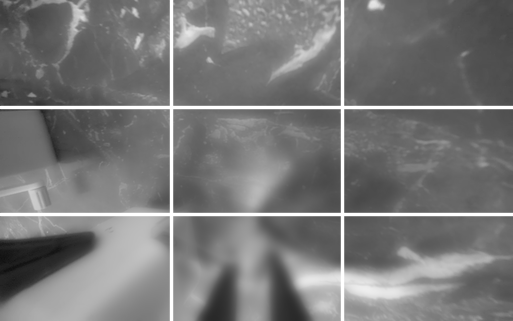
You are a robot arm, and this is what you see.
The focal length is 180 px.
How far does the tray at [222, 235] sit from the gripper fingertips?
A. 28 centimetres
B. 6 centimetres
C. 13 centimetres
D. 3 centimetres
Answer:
D
